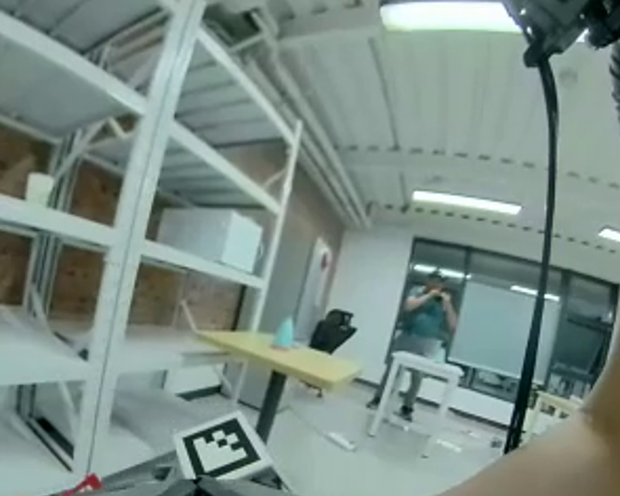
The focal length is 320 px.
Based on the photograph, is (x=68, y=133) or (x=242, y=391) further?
(x=242, y=391)

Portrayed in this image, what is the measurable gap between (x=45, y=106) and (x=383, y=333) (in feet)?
17.437

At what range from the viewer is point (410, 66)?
2572 mm

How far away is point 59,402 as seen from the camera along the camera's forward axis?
3.506ft

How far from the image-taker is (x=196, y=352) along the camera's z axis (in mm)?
1293

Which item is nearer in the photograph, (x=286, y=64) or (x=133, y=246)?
(x=133, y=246)

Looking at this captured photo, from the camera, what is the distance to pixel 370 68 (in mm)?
2678

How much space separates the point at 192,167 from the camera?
1.419m

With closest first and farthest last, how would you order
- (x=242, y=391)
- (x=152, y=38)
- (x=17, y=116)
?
(x=17, y=116), (x=152, y=38), (x=242, y=391)

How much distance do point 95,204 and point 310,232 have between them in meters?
3.164

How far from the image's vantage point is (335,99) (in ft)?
10.416

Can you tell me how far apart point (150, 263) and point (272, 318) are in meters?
1.190

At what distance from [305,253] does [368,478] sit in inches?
68.38

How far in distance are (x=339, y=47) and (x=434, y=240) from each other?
12.923 ft

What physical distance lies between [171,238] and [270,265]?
57.9cm

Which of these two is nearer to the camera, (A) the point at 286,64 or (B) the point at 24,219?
(B) the point at 24,219

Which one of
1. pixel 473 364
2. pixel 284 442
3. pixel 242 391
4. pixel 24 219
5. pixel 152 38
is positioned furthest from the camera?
pixel 473 364

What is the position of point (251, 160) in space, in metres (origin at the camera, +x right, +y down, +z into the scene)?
(-0.484, -0.780, 2.832)

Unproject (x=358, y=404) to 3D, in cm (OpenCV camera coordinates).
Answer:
(67.4, 183.6, 367.9)

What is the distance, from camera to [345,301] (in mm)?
5627

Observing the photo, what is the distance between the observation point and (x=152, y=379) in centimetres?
177.5

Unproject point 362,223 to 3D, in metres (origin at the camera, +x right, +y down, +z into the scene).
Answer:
(0.864, -0.401, 5.586)

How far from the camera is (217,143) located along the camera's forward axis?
2105mm
